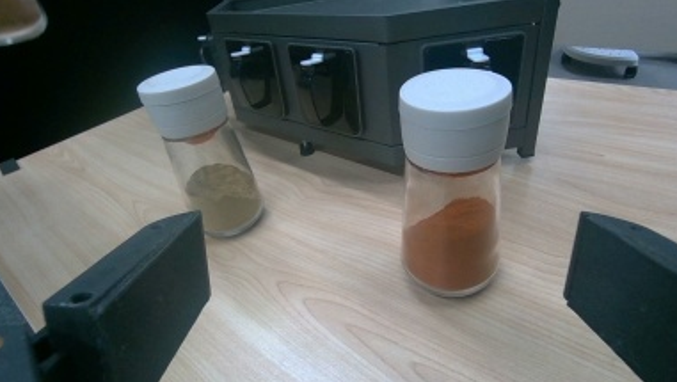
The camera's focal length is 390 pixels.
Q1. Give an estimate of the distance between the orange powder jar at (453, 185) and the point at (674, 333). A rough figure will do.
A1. My estimate is 15 cm.

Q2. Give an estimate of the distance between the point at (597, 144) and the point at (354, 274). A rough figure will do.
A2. My estimate is 30 cm.

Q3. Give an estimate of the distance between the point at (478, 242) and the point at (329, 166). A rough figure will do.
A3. My estimate is 23 cm.

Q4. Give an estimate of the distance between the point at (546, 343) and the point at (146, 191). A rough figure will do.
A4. My estimate is 42 cm.

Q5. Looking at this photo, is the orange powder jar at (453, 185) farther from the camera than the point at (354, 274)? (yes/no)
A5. No.

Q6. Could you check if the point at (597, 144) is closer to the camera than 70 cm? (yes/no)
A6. Yes.

